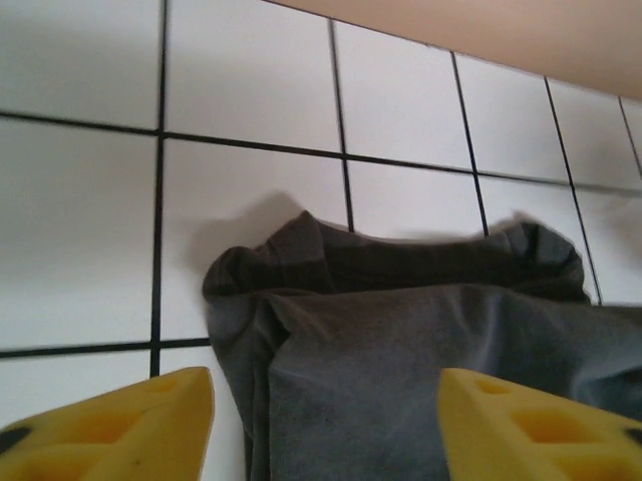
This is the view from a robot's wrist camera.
Which one is closer up, point (414, 371) or point (513, 411)? Reply in plain English.
=> Comparing point (414, 371) and point (513, 411), the smaller distance from the camera belongs to point (513, 411).
how far is it point (513, 411) to the charcoal-grey t-shirt at pixel (401, 342)
Reply in plain English.
=> A string stretched from point (513, 411) to the charcoal-grey t-shirt at pixel (401, 342) would measure 90 mm.
Point (141, 191) and point (291, 70): how much farther off is the second one? Reply in plain English.
=> From the viewpoint, point (291, 70) is farther than point (141, 191) by approximately 50 mm.
camera to the charcoal-grey t-shirt at pixel (401, 342) distance pls
Reply in plain English.
=> The range from the camera to the charcoal-grey t-shirt at pixel (401, 342) is 159 mm.
If I'm looking through this camera, how far away is point (581, 196)? Reply in plain English.
=> Point (581, 196) appears at a camera distance of 308 mm.
